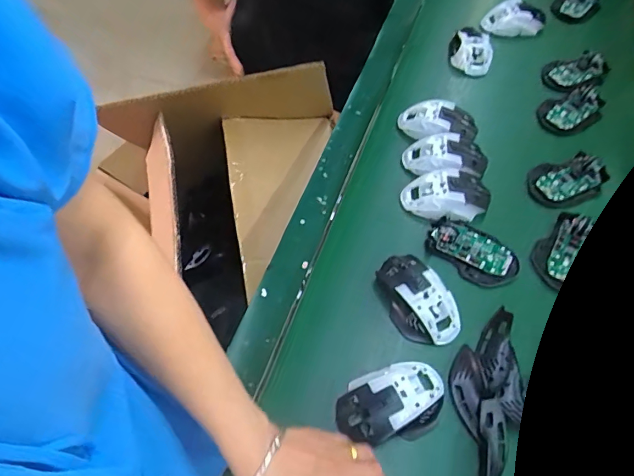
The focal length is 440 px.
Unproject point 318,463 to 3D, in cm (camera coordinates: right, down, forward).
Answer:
(0.1, 18.8, 36.8)

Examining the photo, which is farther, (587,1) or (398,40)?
(587,1)

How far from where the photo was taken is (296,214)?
0.60 metres

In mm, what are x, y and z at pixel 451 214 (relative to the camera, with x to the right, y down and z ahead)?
(175, -31, 570)

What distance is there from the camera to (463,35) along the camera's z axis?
730mm

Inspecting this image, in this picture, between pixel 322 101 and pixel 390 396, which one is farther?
pixel 322 101

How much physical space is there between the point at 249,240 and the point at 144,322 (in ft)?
1.10

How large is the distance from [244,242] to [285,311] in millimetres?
162

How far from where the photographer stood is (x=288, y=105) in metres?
0.66

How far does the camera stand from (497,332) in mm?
494

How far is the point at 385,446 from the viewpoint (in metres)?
0.44

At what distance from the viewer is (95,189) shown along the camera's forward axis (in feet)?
0.97

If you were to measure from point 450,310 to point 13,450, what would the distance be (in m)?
0.43

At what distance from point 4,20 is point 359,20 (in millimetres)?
953

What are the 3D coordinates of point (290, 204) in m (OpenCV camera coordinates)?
(-0.041, -0.052, 0.682)

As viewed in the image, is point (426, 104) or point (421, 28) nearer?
point (426, 104)

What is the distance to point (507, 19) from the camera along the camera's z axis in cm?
76.6

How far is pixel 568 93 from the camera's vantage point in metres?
0.69

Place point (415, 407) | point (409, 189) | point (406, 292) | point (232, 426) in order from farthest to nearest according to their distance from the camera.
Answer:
point (409, 189) > point (406, 292) > point (415, 407) > point (232, 426)

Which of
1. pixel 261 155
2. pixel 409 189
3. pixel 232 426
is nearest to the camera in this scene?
pixel 232 426

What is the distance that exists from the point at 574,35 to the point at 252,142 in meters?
0.61

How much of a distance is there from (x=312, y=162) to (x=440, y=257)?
26.4cm

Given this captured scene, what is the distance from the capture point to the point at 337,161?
0.64 metres
